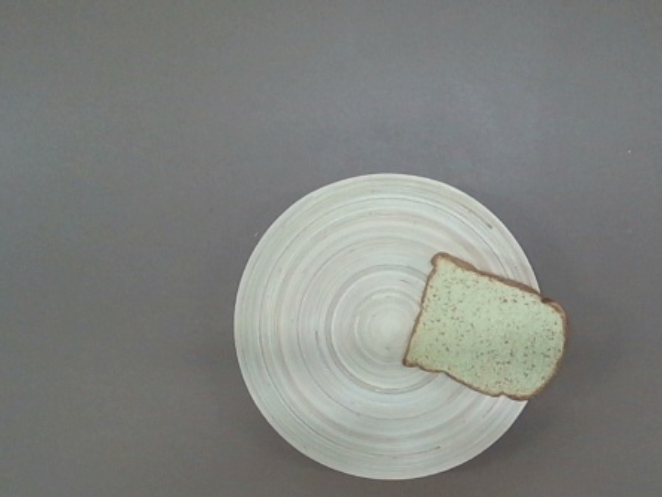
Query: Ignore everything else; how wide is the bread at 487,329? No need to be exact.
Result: Around 141 mm, I'd say.
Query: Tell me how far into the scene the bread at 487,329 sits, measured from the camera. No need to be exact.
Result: Maybe 542 mm.
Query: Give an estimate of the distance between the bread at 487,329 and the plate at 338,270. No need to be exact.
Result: Roughly 157 mm in a straight line.
